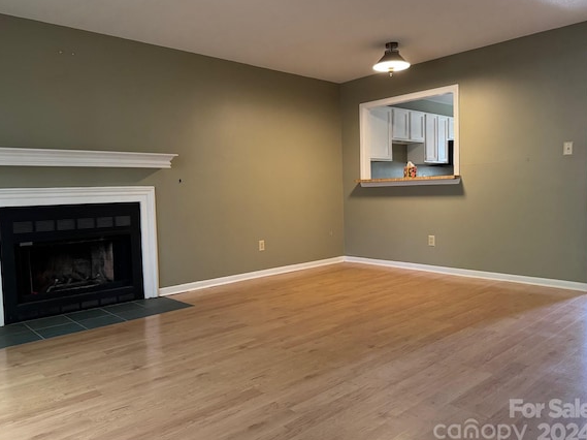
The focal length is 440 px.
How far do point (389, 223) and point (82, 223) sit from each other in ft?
11.8

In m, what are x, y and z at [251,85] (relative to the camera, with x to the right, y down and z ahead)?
(-0.49, -1.56, 5.03)

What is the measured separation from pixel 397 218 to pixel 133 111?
10.9 feet

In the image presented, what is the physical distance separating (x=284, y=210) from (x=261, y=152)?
0.77 meters

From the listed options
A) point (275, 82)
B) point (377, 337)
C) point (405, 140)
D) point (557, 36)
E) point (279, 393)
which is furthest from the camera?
point (405, 140)

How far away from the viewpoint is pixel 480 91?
4702 mm

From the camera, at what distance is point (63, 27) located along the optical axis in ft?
12.1

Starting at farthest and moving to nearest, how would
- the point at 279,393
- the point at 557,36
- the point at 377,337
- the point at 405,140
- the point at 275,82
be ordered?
the point at 405,140 > the point at 275,82 > the point at 557,36 > the point at 377,337 > the point at 279,393

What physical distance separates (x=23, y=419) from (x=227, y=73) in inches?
150

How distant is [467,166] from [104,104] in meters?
3.79

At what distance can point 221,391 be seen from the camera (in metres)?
2.24

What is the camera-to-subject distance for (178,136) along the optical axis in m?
4.45

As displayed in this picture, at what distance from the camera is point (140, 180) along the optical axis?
418 centimetres

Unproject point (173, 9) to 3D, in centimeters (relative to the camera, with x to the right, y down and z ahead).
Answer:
(-94, -166, 341)

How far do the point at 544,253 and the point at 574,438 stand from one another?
2962 mm

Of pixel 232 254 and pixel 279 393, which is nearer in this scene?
pixel 279 393

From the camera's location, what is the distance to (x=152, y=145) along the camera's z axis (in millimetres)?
4263

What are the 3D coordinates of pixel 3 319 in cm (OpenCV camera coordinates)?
(-229, 78, 343)

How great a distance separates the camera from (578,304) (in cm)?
372

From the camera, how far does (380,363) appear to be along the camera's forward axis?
2.56 m

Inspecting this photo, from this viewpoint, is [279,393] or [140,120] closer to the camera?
[279,393]

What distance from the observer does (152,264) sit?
4247 millimetres

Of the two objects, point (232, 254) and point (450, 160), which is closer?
point (232, 254)
